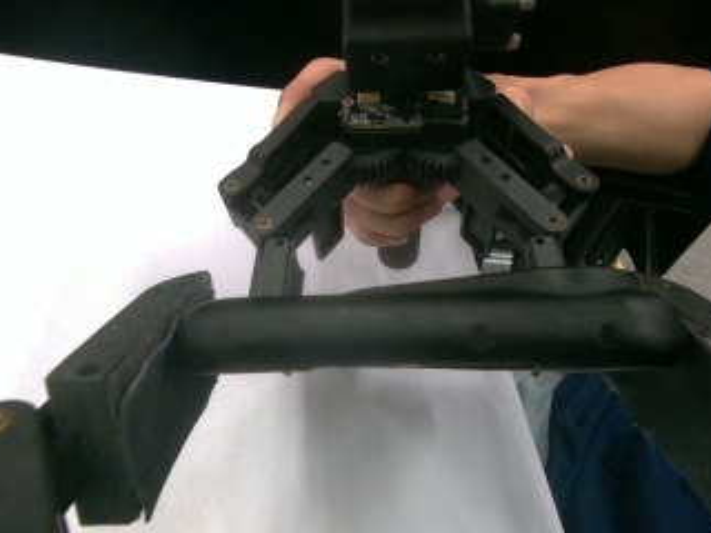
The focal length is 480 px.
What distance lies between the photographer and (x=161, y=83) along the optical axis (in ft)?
1.47

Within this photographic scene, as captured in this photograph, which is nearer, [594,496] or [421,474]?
[421,474]

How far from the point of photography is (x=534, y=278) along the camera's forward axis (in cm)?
7.9

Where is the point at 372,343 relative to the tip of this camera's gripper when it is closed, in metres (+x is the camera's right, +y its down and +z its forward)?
(-0.009, 0.005, -0.036)

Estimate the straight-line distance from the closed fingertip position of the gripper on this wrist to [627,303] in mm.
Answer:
51

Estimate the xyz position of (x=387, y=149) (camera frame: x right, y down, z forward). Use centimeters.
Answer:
(1.2, -4.5, 18.4)

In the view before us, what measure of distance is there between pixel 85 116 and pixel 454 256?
310 millimetres

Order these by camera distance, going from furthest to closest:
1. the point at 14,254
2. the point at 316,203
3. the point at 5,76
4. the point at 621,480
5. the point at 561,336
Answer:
the point at 5,76
the point at 621,480
the point at 14,254
the point at 316,203
the point at 561,336

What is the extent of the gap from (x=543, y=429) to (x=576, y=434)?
0.03m

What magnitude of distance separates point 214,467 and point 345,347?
14.9 centimetres

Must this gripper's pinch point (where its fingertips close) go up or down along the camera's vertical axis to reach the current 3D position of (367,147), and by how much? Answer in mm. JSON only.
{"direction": "up", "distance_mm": 53}

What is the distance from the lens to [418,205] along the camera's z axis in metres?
0.22

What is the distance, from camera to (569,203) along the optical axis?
16.9 cm

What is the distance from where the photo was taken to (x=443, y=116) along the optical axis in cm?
17.6

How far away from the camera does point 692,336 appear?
7.1 centimetres

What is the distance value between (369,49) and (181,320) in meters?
0.11

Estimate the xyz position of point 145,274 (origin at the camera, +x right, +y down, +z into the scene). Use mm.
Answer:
(-118, 4, 272)

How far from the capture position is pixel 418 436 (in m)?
0.22

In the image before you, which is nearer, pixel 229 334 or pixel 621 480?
pixel 229 334

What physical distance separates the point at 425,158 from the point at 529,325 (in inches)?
4.66

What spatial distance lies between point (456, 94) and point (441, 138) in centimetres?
1.8

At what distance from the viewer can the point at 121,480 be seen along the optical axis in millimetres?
68

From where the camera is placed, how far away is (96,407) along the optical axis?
6.4 centimetres

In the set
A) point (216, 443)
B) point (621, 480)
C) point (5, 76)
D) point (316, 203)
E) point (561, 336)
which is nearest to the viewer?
point (561, 336)

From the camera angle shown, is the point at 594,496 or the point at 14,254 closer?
the point at 14,254

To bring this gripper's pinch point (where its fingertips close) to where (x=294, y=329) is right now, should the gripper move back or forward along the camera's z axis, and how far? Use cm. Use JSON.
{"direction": "back", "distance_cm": 3.4}

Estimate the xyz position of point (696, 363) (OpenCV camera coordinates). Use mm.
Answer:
(51, 14, 70)
